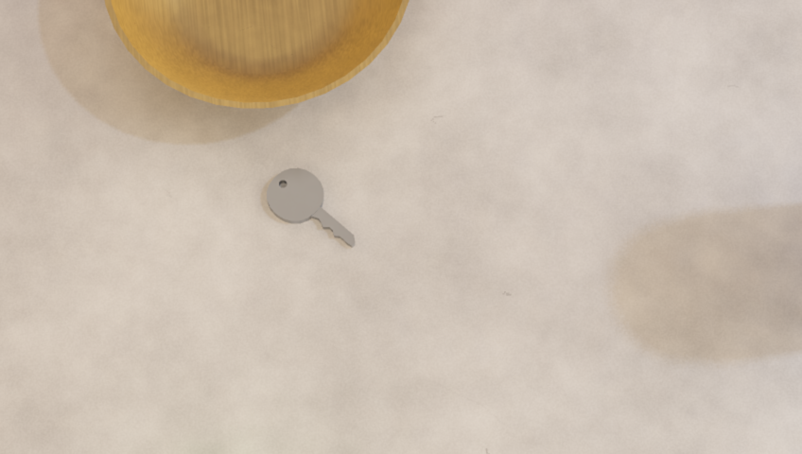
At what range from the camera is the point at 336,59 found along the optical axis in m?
1.072

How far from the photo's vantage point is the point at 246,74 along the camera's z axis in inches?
42.42

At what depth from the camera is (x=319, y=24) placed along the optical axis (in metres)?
1.088

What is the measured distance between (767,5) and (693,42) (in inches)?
1.64

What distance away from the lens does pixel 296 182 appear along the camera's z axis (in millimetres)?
1059

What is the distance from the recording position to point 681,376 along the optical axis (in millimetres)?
1026

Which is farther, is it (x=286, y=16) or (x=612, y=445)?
(x=286, y=16)

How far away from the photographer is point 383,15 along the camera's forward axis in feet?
3.504

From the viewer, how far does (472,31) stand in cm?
109.1

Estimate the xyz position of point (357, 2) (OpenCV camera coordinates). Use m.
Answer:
(-0.021, -0.108, 1.087)

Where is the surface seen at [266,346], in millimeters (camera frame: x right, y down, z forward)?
(-62, 55, 1033)

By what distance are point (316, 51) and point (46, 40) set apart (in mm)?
131

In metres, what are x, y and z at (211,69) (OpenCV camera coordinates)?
(-0.090, -0.075, 1.075)

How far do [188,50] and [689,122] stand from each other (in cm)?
24.1

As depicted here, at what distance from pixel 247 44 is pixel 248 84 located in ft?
0.082

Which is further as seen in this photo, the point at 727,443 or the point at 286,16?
the point at 286,16

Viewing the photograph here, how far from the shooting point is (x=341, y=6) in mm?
1092

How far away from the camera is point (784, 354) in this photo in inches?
40.55

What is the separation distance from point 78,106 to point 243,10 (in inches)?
3.62

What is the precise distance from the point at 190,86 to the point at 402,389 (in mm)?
172
